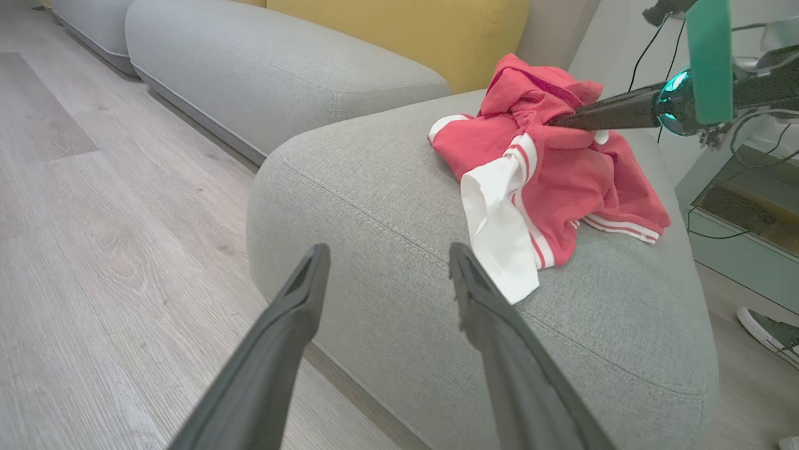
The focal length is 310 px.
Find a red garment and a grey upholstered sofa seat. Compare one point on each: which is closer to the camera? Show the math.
Red garment: pixel (587, 185), depth: about 28.6 cm
Grey upholstered sofa seat: pixel (356, 191), depth: about 33.8 cm
Depths: 28.6 < 33.8
Answer: red garment
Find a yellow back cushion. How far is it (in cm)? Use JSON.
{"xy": [453, 35], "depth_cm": 99.9}
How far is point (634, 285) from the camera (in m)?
0.28
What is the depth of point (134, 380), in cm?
43.2
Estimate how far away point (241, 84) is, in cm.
78.1
